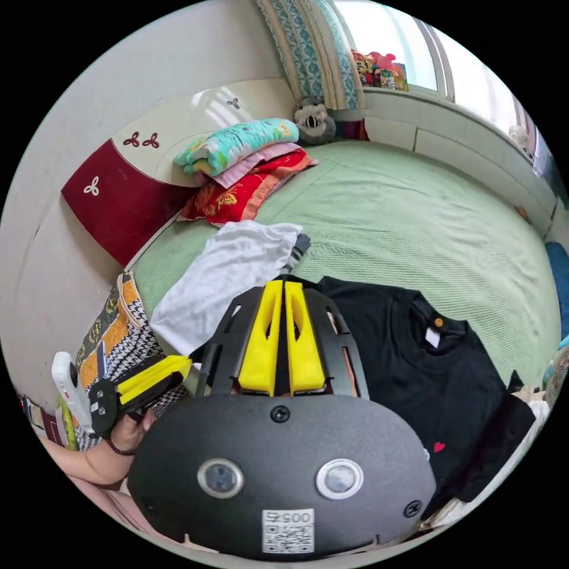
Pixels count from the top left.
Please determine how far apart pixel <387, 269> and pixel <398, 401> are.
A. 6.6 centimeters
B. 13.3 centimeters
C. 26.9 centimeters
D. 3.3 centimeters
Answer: C.
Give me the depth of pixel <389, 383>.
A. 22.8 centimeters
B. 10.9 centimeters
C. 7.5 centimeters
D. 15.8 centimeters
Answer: A.
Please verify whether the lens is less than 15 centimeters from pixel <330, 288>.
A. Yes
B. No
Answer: B.
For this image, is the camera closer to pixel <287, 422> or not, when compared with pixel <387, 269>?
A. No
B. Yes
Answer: B.
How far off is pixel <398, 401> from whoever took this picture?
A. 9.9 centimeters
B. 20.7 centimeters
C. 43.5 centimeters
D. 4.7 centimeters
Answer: B.
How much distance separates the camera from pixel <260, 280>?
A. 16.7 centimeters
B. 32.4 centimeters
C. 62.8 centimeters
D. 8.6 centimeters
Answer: B.
